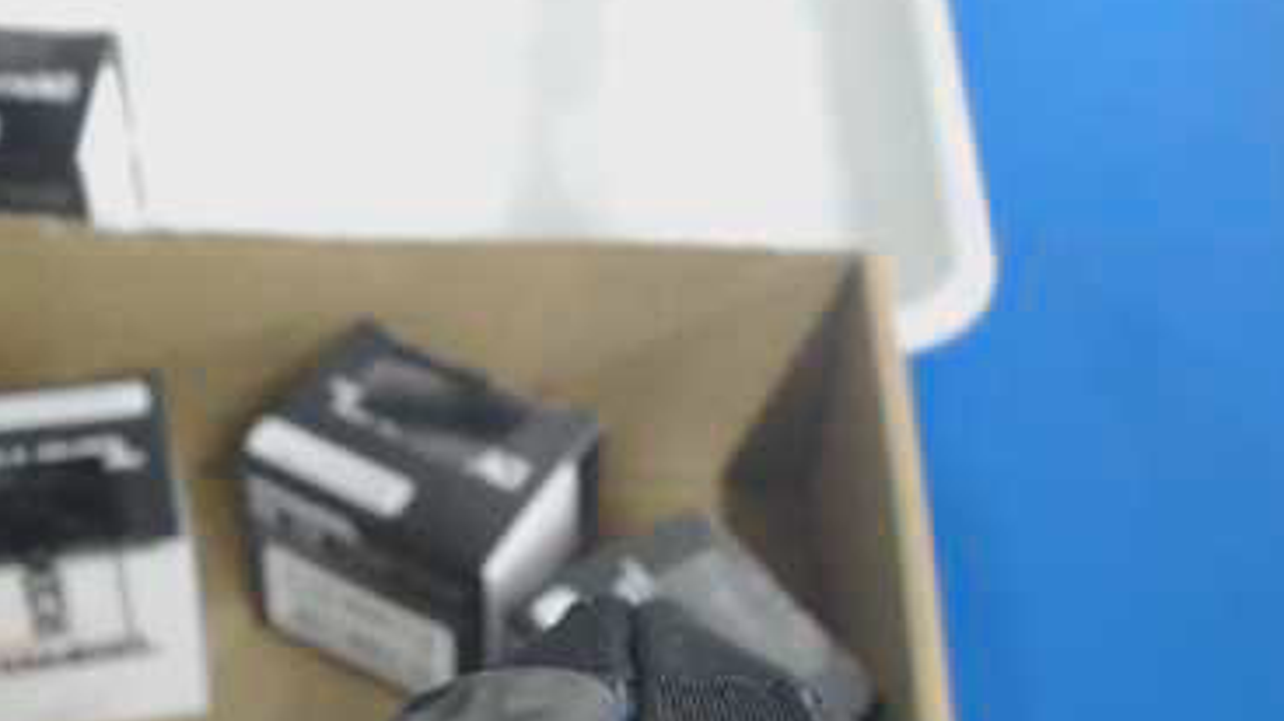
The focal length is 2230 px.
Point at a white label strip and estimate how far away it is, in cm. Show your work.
Position in the image: (278, 442)
Endpoints: (254, 431), (409, 504)
Span in the image = sqrt((409 - 254)^2 + (504 - 431)^2) = 171 px
True span: about 3.0 cm
Depth = focal length * true span / span in the image = 2230 * 3.0 / 171 = 39.1 cm
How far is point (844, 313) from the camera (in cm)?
39.5
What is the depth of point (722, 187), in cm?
47.0
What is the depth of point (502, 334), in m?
0.396
